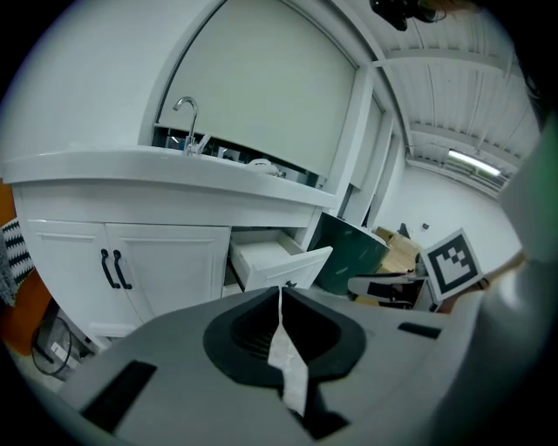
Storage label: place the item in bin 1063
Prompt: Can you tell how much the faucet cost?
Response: No, I can't tell its price.

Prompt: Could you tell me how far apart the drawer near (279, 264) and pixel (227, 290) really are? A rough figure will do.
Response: 27 cm.

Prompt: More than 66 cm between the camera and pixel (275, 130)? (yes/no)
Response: Yes.

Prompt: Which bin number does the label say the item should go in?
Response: Bin 1063.

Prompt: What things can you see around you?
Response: I can see white cabinets, a counter with a faucet, cardboard boxes, a ceiling light and a black-and-white square marker.

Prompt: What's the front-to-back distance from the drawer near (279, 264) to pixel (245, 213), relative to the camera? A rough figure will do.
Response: 6 cm.

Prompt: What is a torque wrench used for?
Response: It is used to tighten bolts or nuts to a specific torque.

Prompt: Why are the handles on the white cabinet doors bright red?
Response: They aren't red; the handles on the cabinet doors are black.

